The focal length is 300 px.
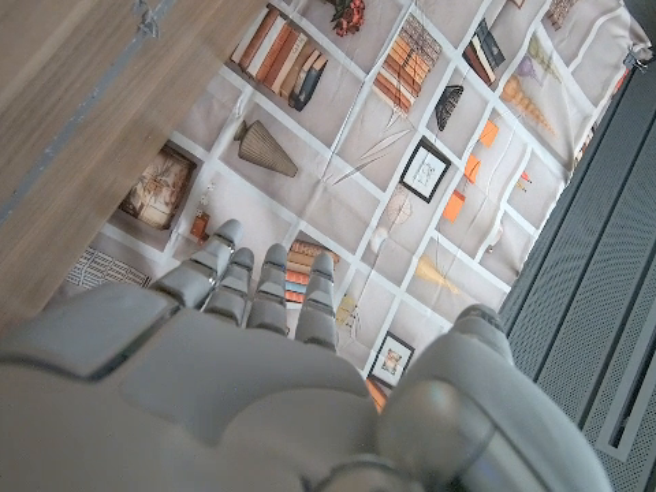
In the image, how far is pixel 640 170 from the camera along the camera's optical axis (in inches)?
61.02

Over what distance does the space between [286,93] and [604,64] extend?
923 mm

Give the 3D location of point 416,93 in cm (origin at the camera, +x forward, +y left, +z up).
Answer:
(71.2, -19.6, 31.7)

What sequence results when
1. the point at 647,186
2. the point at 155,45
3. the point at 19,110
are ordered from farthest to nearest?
the point at 647,186, the point at 155,45, the point at 19,110

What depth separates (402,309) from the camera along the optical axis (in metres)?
0.734

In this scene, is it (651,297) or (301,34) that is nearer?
(301,34)

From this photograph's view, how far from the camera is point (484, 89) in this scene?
2.548 feet

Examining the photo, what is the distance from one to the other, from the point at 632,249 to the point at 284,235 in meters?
1.555

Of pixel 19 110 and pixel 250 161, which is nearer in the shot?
pixel 19 110

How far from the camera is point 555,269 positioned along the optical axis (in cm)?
154.9

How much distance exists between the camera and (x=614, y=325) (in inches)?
48.90

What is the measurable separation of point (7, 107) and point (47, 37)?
52 millimetres

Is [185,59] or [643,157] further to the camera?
[643,157]

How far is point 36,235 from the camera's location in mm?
318

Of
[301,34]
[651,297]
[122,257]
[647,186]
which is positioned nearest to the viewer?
[122,257]

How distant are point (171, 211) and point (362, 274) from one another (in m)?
0.412

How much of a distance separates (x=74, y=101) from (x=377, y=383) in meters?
0.714

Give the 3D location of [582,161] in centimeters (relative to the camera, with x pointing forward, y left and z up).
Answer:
(177.3, -138.7, 42.1)

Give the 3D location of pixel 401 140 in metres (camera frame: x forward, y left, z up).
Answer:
(0.706, -0.162, 0.220)

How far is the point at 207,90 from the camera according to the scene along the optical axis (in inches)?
21.95

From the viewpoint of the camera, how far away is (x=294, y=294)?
0.636 m

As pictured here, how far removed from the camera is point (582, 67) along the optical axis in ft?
2.908

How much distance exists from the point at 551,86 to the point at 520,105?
117 millimetres
